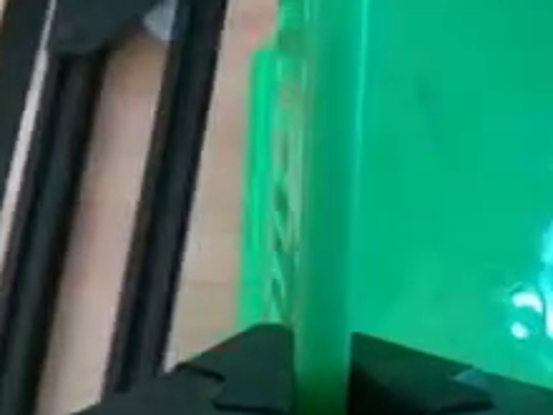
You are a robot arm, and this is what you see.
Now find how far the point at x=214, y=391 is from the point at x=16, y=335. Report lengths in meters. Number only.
0.283
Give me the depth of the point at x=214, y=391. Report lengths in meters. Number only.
0.074
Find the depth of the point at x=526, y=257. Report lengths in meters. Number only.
0.242
